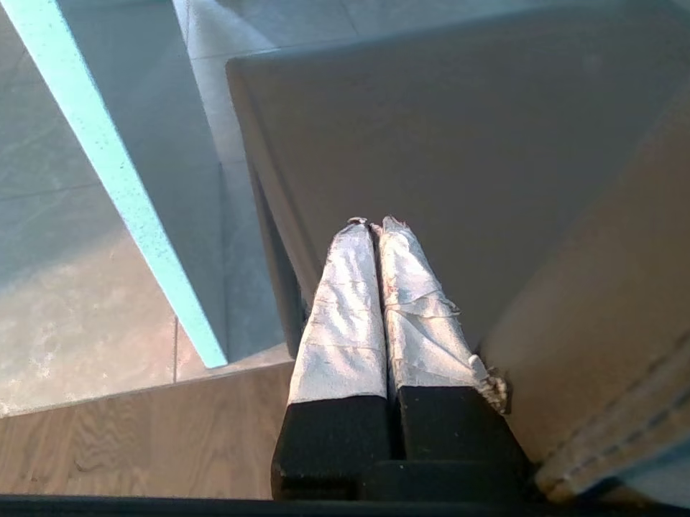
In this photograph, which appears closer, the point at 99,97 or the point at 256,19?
the point at 99,97

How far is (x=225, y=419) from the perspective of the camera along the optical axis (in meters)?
0.797

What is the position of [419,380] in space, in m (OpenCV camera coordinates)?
(0.013, 0.022, 0.084)

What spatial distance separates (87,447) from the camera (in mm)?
768

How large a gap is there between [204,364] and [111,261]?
0.370 meters

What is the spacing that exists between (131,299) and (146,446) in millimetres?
324

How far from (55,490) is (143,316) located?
0.339 metres

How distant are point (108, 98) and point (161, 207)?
0.523ft

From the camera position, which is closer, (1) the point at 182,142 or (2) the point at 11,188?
(1) the point at 182,142

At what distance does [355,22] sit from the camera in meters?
1.743

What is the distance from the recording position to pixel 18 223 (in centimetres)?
111.4

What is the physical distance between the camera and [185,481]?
2.404 ft

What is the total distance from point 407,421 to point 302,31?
1859mm

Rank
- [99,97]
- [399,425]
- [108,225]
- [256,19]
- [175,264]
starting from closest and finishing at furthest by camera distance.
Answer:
1. [399,425]
2. [99,97]
3. [175,264]
4. [108,225]
5. [256,19]

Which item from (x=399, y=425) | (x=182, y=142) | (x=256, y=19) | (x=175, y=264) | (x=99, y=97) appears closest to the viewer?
(x=399, y=425)

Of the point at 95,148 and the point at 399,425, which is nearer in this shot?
the point at 399,425

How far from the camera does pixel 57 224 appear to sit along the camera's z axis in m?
1.113

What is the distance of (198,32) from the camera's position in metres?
1.745

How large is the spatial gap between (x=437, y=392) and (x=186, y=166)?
0.780 metres

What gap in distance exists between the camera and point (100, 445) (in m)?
0.769

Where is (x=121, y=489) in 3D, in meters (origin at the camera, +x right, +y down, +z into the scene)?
(-0.361, 0.374, 0.728)

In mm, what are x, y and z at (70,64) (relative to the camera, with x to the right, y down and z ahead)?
(-239, -169, 395)

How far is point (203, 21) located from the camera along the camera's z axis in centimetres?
180.4
